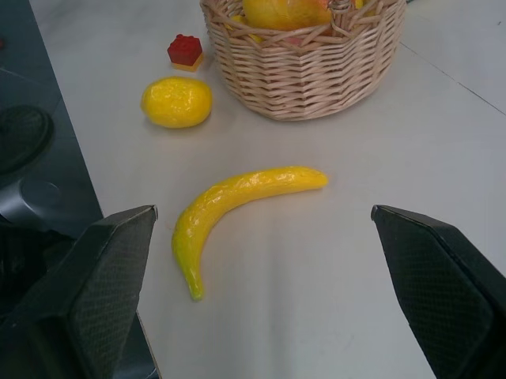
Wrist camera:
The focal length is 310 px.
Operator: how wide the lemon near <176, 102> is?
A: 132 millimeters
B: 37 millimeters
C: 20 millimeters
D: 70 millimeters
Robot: D: 70 millimeters
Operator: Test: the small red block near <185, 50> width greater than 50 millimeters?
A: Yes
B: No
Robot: B: No
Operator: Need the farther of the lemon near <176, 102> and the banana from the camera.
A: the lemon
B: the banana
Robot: A: the lemon
